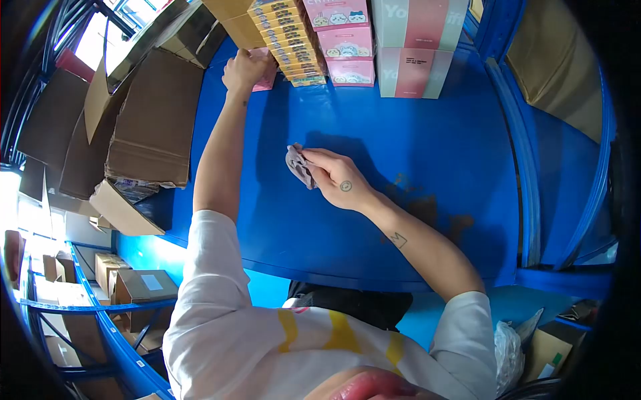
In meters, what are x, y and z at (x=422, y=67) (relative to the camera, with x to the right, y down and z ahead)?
(0.192, -0.206, 0.268)

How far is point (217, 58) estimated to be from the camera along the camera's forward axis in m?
0.599

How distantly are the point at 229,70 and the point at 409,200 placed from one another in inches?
16.56

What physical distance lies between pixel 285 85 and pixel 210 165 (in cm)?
29.4

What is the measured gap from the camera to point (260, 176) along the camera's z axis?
0.414 meters

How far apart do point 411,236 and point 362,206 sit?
0.085 meters

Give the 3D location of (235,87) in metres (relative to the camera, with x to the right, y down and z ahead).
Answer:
(-0.136, -0.184, 0.327)

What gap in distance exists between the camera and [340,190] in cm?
29.7

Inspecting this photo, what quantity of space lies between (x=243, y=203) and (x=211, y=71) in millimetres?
519

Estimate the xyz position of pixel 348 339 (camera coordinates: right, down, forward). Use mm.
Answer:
(65, 259, 277)

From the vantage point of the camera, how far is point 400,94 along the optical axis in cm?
35.0

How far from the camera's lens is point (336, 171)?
0.978 ft

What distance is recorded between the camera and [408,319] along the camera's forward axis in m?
0.482

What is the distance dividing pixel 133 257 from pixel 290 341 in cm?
268.9

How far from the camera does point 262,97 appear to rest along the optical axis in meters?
0.465

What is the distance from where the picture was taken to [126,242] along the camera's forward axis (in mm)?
1745

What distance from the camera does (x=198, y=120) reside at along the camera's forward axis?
525mm
